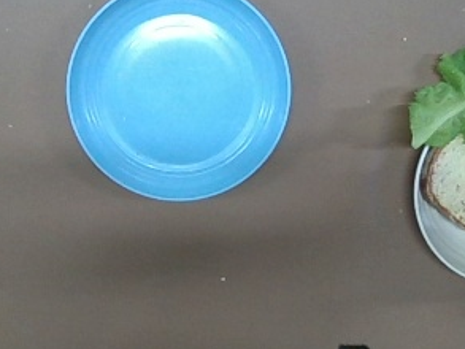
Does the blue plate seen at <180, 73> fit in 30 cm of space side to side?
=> Yes.
